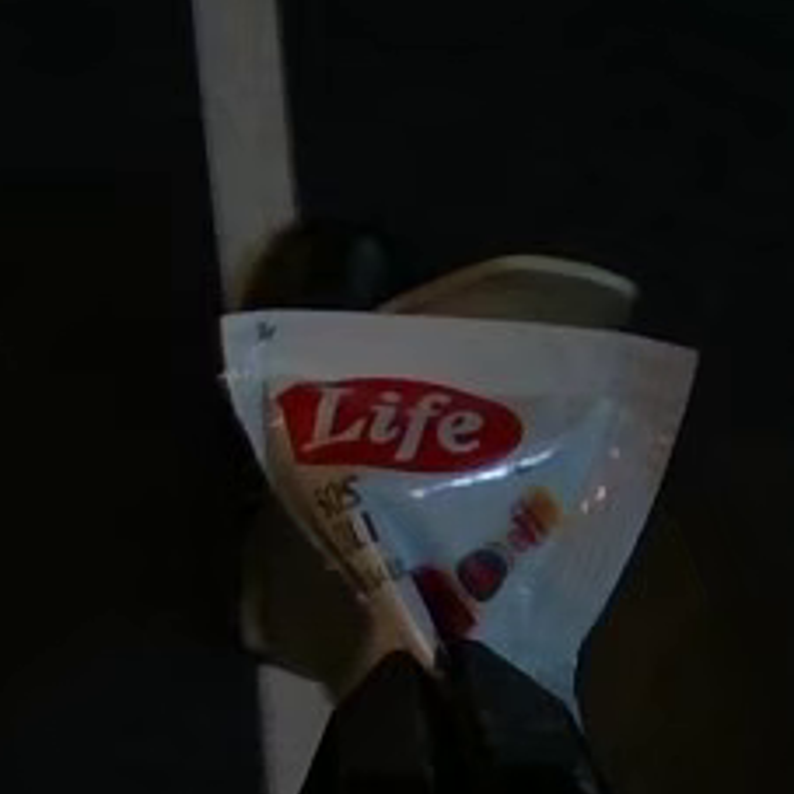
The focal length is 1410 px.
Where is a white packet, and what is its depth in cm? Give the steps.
Pixel: (466, 463)
Endpoints: (241, 419), (638, 531)
Size in the image = √((638 - 241)² + (531 - 419)²) = 412 px
Physical size ≈ 3.6 cm
Distance = focal length × physical size / size in the image = 1410 × 3.6 / 412 = 12.3 cm
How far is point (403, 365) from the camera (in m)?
0.13
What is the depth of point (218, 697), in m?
0.54
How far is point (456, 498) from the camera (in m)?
0.12
